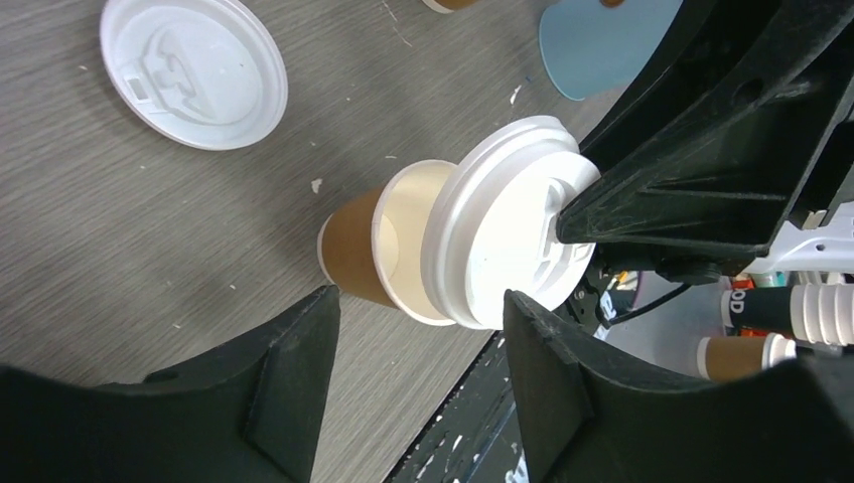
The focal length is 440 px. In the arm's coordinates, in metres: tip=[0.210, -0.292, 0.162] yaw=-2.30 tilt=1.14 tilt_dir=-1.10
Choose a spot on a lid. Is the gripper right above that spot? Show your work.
Lid: at (190, 54)
Where the gripper would land: (271, 300)
Offset right in the picture ≈ -0.056 m
Offset up in the picture ≈ 0.132 m
Picture right, in the arm's axes = (cos(yaw), sin(yaw)) = (cos(-2.30), sin(-2.30)) = (-0.666, -0.746)
Picture up, in the arm's axes = (-sin(yaw), cos(yaw)) = (0.746, -0.666)
Move = offset right * picture right + offset up * picture up = -0.056 * (-0.666, -0.746) + 0.132 * (0.746, -0.666) = (0.136, -0.046) m
Target = tip + move = (0.210, -0.292) + (0.136, -0.046) = (0.346, -0.338) m
Length of the move = sqrt(0.136^2 + (-0.046)^2) = 0.144 m
Lined up (within 0.02 m)? 0.144 >= 0.02, so no
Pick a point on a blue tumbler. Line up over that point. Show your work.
Blue tumbler: at (600, 39)
Where the gripper would land: (271, 300)
Offset right in the picture ≈ 0.273 m
Offset up in the picture ≈ 0.245 m
Picture right, in the arm's axes = (cos(yaw), sin(yaw)) = (cos(-2.30), sin(-2.30)) = (-0.666, -0.746)
Picture up, in the arm's axes = (-sin(yaw), cos(yaw)) = (0.746, -0.666)
Move = offset right * picture right + offset up * picture up = 0.273 * (-0.666, -0.746) + 0.245 * (0.746, -0.666) = (0.001, -0.367) m
Target = tip + move = (0.210, -0.292) + (0.001, -0.367) = (0.211, -0.659) m
Length of the move = sqrt(0.001^2 + (-0.367)^2) = 0.367 m
Lined up to begin with (within 0.02 m)? 0.367 >= 0.02, so no
